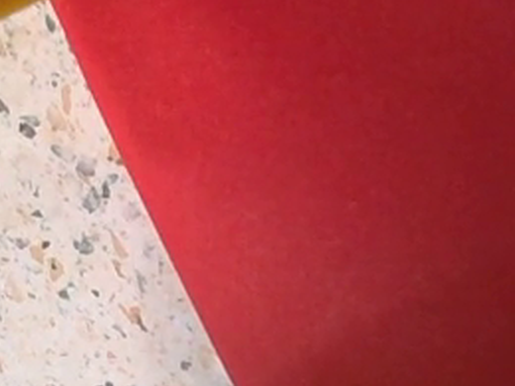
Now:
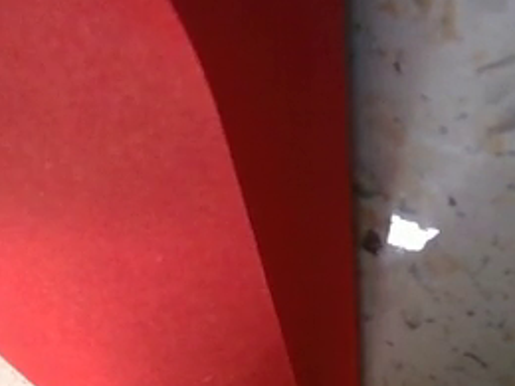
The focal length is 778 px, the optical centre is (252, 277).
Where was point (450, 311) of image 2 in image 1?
out of view
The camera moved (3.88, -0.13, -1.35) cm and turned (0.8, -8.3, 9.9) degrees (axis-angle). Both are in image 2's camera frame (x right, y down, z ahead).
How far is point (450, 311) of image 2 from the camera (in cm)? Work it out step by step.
Match in image 1: out of view, so can't triangulate
Depth by eye ≈ 6.5 cm
